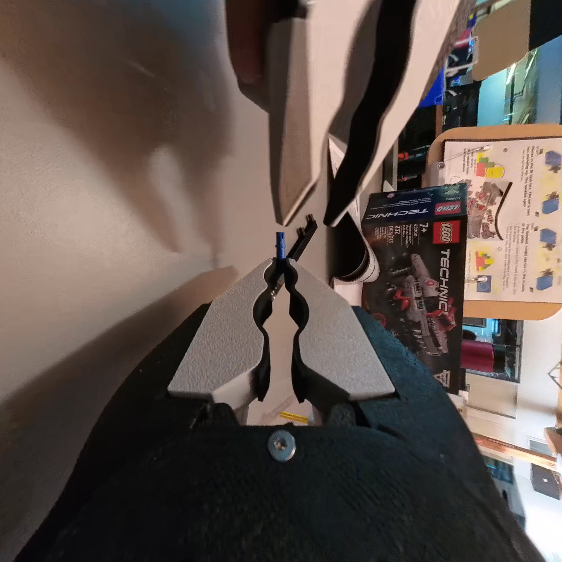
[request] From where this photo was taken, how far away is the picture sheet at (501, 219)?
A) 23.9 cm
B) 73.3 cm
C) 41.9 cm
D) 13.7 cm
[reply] C
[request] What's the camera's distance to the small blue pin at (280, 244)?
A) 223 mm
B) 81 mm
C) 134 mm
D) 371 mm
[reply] C
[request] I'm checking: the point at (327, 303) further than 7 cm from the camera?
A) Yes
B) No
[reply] A
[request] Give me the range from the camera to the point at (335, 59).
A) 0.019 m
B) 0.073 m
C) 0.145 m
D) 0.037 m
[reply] B
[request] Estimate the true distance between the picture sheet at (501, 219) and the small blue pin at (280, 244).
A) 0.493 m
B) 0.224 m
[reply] A
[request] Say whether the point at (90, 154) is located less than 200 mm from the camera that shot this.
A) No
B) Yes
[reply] B
